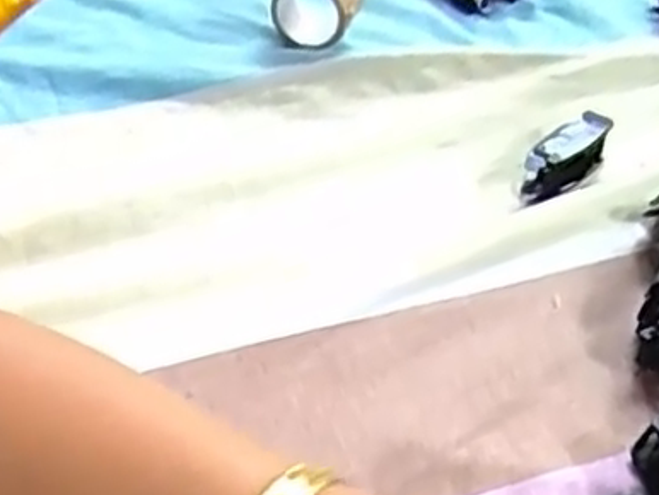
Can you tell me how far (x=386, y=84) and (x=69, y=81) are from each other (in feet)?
0.423

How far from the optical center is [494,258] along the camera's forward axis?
0.384m

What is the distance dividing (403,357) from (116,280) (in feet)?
0.322

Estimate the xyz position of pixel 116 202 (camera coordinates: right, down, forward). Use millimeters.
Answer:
(-75, -16, 382)

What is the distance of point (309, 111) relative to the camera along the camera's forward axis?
1.447ft

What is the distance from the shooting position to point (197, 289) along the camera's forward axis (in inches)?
14.36

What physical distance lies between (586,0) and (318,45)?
0.145 metres

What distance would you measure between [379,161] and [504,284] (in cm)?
7.4

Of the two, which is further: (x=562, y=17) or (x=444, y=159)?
(x=562, y=17)

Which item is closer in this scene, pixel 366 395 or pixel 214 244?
pixel 366 395

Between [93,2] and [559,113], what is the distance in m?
0.211

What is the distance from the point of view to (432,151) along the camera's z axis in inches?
17.04

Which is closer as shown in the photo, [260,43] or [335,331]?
[335,331]

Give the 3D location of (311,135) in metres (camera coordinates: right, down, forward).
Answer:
(-0.007, -0.044, 0.429)

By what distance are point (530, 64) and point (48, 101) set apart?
20.1cm

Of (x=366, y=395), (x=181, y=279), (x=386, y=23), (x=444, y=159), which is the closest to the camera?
(x=366, y=395)

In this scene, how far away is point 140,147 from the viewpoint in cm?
41.7

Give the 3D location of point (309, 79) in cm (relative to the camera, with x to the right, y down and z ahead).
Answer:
(-0.8, -6.9, 45.0)

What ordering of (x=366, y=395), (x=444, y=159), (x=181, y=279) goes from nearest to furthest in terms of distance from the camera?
1. (x=366, y=395)
2. (x=181, y=279)
3. (x=444, y=159)

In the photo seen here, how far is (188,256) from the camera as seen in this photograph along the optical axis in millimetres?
373

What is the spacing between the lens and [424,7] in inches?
20.47

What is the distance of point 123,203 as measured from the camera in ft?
1.253

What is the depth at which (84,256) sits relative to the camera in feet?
1.202
